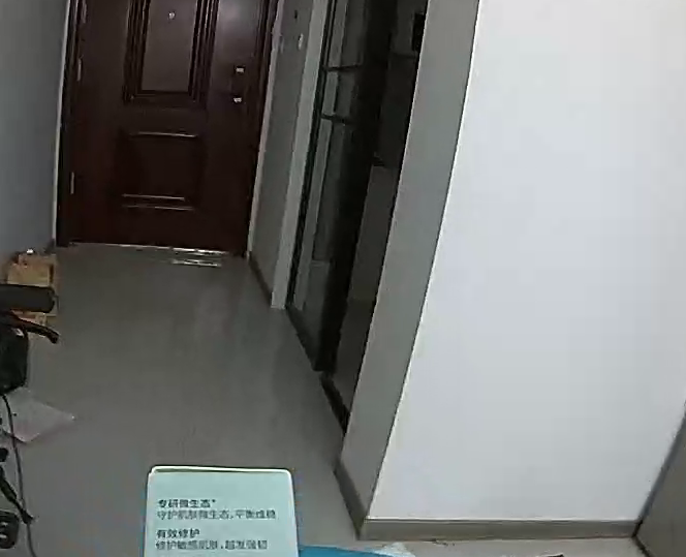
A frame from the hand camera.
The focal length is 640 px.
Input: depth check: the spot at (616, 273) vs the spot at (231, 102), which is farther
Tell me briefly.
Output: The spot at (231, 102) sits farther back.
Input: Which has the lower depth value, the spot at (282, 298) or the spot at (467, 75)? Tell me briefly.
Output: The spot at (467, 75) is in front.
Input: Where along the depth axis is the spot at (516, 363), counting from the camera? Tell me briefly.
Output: Roughly 1.53 m from the viewpoint.
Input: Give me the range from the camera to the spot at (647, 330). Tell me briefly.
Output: I'd say 1.59 m.
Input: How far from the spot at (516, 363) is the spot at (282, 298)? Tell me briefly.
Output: The distance is about 1.89 m.
